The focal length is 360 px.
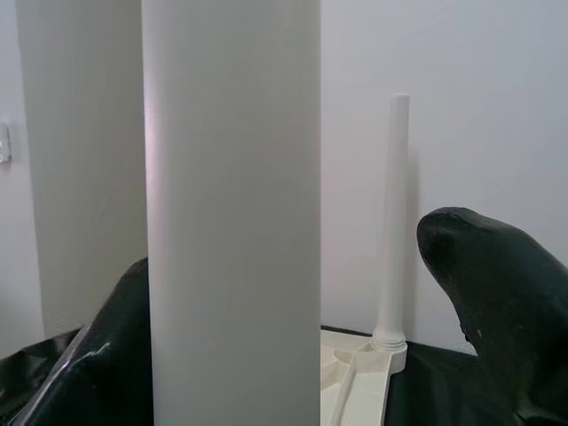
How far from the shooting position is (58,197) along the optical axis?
0.883 metres

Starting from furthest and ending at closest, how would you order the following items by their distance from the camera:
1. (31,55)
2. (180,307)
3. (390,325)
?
(31,55) > (390,325) > (180,307)

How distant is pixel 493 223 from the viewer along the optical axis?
7.8 cm

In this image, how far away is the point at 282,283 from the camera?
64 mm

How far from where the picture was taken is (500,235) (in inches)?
2.86

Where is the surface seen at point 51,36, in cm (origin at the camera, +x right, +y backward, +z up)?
(-51.9, -79.4, 38.2)

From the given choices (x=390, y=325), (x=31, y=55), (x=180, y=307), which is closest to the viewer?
(x=180, y=307)

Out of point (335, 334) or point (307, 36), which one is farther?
point (335, 334)

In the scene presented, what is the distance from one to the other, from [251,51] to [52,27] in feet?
3.169

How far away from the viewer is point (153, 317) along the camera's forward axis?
2.51 inches

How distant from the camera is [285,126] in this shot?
0.206 ft

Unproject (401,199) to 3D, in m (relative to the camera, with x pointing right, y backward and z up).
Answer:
(0.170, -0.524, 0.014)

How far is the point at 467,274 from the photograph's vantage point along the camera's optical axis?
0.254 ft

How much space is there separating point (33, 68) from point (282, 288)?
0.971 meters

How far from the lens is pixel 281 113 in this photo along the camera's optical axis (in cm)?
6.2

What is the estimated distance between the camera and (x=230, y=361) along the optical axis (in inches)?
2.43

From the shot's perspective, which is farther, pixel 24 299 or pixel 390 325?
pixel 24 299

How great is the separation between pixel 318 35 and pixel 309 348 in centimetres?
5.9

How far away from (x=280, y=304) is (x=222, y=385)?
0.67 inches

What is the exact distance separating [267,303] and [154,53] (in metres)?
0.048

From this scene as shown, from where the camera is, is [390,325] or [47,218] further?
[47,218]

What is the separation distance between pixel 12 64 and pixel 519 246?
1.028 m

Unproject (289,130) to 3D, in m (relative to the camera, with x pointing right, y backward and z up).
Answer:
(0.001, -0.063, 0.014)
